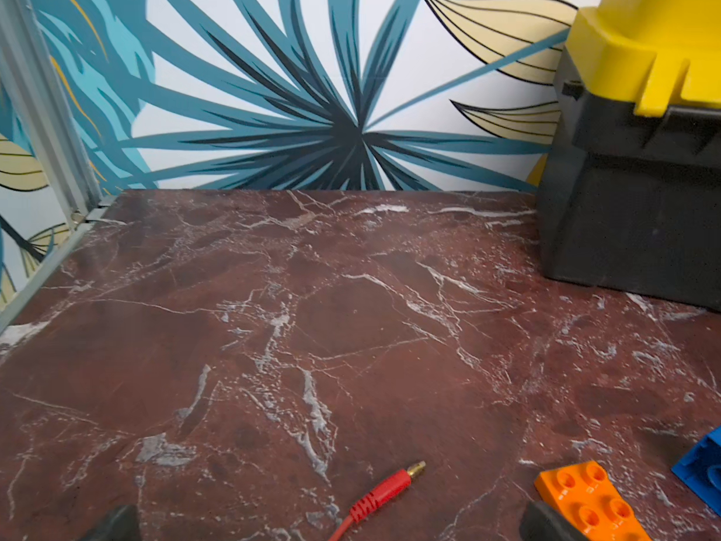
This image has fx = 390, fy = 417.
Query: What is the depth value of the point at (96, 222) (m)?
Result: 0.367
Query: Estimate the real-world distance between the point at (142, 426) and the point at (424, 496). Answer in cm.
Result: 15.8
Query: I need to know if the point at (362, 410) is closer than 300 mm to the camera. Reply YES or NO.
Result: YES
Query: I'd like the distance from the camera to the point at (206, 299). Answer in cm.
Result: 29.2
